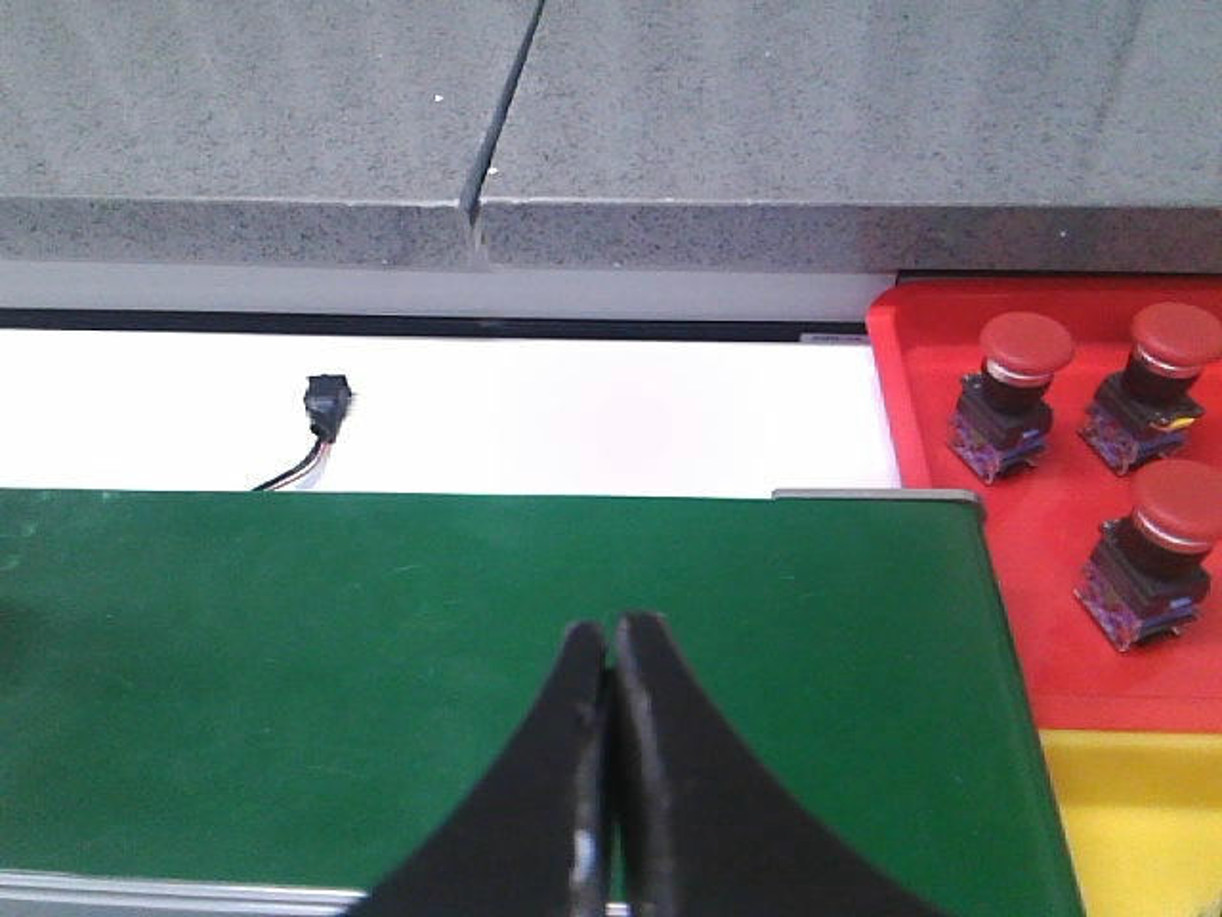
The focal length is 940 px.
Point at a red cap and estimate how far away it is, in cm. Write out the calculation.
Position in the image: (1177, 491)
Edge pixels: (1177, 459), (1177, 551)
Size in pixels = 551 - 459 = 92 px
Physical size: about 3.6 cm
Distance = focal length * physical size / size in pixels = 940 * 3.6 / 92 = 36.8 cm
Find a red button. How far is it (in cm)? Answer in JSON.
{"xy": [1024, 342], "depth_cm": 40.0}
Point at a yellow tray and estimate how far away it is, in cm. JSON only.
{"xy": [1138, 793], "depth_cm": 33.7}
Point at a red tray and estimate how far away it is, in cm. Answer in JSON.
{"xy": [1159, 686], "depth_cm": 37.1}
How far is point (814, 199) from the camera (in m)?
0.454
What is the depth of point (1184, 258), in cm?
45.6
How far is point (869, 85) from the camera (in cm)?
53.3
